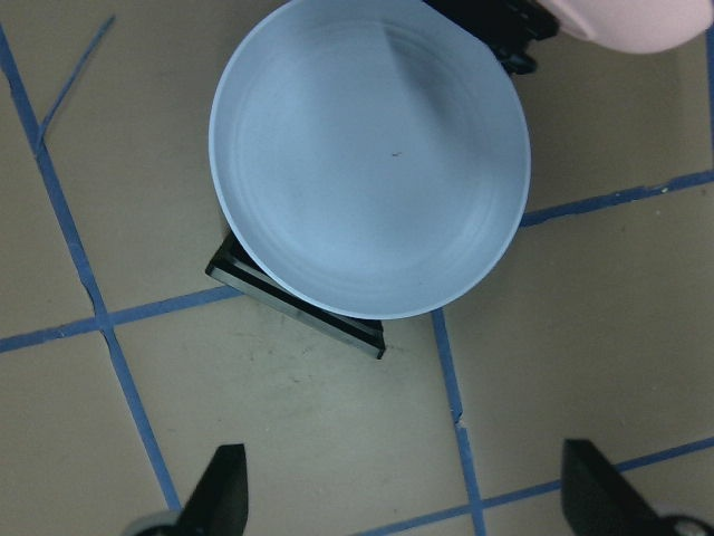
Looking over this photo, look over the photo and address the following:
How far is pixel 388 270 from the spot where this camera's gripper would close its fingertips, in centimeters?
19.9

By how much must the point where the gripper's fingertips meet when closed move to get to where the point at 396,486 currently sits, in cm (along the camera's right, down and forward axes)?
(1.8, 12.1, 26.7)

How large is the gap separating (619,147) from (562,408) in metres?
0.21

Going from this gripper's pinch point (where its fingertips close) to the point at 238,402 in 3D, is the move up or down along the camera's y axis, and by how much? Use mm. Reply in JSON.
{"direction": "down", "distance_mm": 43}

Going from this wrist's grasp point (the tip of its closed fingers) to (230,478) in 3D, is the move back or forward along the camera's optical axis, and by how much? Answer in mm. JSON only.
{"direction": "back", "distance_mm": 31}

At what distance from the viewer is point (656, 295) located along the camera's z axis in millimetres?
414

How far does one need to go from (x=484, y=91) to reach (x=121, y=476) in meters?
0.39

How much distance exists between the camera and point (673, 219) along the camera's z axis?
401mm

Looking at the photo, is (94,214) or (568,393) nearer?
(94,214)

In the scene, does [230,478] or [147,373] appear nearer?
[230,478]

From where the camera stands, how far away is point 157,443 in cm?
39.5

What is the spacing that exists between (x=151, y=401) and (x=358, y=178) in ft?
0.74

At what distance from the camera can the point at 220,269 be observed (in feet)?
1.07

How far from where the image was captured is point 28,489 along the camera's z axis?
394 mm

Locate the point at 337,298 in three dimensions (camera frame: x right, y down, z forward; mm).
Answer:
(-14, 18, 328)

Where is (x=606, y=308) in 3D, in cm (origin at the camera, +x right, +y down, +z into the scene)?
(19.6, 3.1, 41.2)

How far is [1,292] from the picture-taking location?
14.11 inches

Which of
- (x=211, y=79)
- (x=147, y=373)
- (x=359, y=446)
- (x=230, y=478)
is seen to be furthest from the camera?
(x=359, y=446)

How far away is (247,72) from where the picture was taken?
0.31m

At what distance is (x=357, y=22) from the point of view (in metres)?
0.32

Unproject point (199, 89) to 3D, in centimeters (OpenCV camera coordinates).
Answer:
(-10.6, -11.9, 34.1)

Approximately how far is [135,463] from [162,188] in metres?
0.21

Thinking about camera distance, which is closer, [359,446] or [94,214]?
[94,214]

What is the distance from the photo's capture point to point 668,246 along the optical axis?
0.41m

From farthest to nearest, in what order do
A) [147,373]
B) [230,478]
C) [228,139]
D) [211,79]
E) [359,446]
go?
[359,446]
[147,373]
[211,79]
[228,139]
[230,478]

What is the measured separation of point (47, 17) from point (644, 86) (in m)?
0.41
